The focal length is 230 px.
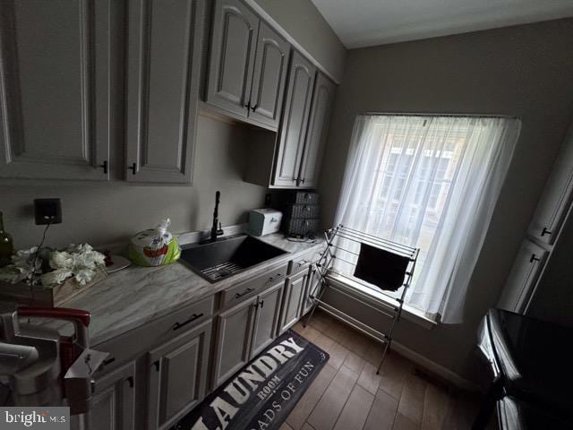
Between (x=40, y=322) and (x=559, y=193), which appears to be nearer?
(x=40, y=322)

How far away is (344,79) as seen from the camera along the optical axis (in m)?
2.25

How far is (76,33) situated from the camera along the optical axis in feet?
2.47

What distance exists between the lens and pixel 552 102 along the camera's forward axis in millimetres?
1493

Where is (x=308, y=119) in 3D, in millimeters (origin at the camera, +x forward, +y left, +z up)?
(1982, -187, 812)

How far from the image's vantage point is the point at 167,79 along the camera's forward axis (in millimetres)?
1007

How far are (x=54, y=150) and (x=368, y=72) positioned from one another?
2.31 metres

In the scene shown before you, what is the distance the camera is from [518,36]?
1.57m

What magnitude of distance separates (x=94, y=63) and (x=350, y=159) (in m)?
1.92

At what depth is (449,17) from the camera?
1629 mm

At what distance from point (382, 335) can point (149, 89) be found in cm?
246

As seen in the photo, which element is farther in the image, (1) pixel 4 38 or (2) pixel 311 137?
(2) pixel 311 137

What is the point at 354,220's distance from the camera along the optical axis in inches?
89.4

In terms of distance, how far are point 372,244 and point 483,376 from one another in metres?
1.21

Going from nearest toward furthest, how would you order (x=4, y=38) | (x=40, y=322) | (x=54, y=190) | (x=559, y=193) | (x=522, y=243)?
(x=4, y=38) < (x=40, y=322) < (x=54, y=190) < (x=559, y=193) < (x=522, y=243)

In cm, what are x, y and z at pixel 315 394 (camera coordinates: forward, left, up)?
(164, -20, -126)

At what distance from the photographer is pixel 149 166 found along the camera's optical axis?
3.42ft

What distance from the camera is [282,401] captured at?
153cm

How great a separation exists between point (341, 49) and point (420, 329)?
2.61 m

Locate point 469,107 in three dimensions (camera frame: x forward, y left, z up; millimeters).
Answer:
(1729, -1361, 802)

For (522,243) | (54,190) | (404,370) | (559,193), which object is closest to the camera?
(54,190)

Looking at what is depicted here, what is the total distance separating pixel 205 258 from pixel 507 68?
98.3 inches
